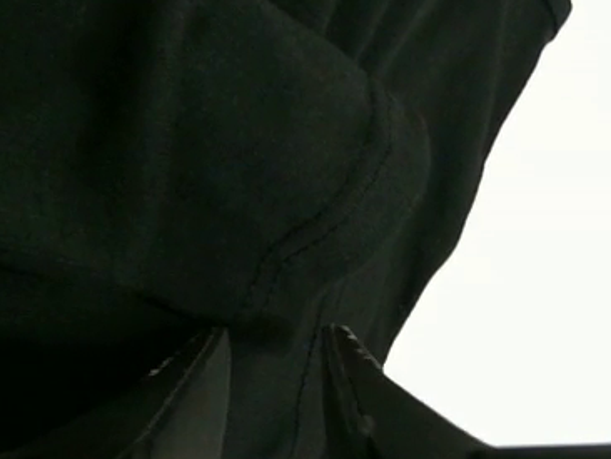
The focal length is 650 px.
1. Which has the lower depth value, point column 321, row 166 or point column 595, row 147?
point column 321, row 166
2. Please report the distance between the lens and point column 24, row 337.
0.113 metres
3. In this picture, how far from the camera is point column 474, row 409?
0.287 metres
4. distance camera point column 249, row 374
0.152 metres
